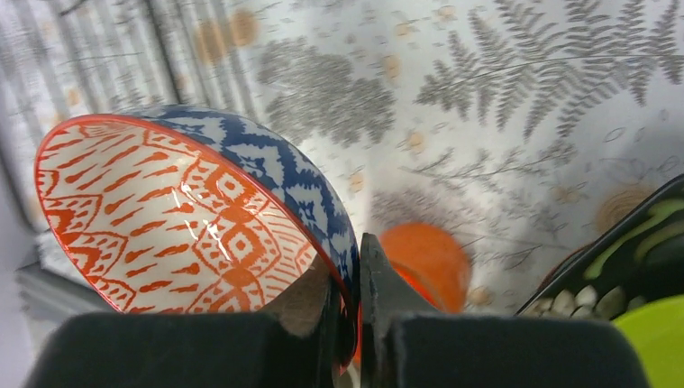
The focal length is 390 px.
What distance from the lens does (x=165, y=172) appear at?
0.15 m

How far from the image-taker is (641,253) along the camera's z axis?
0.19 m

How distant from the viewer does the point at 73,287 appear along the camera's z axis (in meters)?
0.61

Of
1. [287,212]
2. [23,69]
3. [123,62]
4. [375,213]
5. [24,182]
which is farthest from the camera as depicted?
[24,182]

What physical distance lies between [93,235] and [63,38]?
427 mm

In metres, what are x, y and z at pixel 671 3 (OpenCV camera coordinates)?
(0.183, -0.106, 0.209)

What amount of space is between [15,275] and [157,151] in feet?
2.45

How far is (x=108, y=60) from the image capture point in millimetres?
430

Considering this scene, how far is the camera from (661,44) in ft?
0.70

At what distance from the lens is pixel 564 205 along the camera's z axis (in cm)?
26.0

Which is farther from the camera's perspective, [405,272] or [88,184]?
[405,272]

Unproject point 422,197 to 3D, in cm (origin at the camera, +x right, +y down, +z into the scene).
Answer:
(6.3, 0.3, 30.5)

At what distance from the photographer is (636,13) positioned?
8.53 inches

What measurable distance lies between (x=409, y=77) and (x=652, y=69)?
0.15 metres

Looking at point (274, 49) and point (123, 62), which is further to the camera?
point (123, 62)

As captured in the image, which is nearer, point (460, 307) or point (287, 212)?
point (287, 212)

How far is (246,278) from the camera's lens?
16.9cm

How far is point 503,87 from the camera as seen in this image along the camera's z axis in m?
0.26

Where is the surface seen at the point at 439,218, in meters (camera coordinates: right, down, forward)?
(0.076, 0.019, 0.303)

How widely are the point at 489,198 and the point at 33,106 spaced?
1.898ft

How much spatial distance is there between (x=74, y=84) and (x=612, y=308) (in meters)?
0.57

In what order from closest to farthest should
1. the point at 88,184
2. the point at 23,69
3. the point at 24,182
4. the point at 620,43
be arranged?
the point at 88,184 < the point at 620,43 < the point at 23,69 < the point at 24,182

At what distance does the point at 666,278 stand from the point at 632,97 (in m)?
0.11
